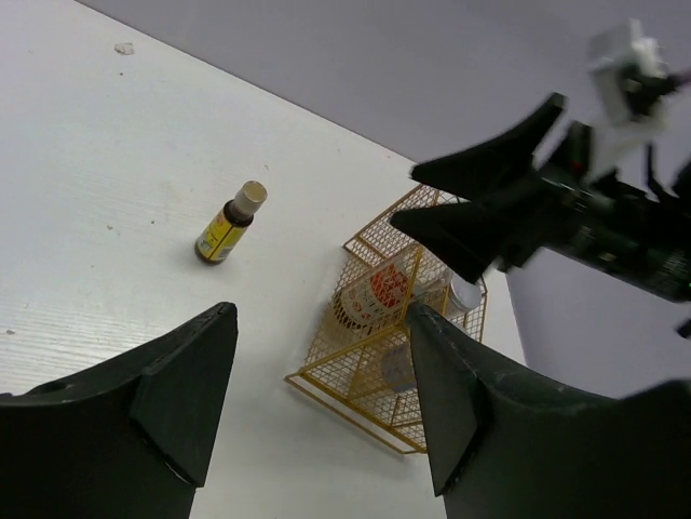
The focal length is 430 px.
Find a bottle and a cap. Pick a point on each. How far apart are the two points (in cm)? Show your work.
Bottle: at (221, 235), depth ≈ 50.2 cm
Cap: at (251, 197), depth ≈ 45.0 cm
Offset across the image ≈ 5.8 cm
Depth offset = 50.2 - 45.0 = 5.2 cm
Total distance = √(offset across the image² + depth offset²) = √(5.8² + 5.2²) = 7.8 cm
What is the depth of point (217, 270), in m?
0.56
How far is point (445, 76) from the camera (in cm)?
74.3
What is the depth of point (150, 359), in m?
0.09
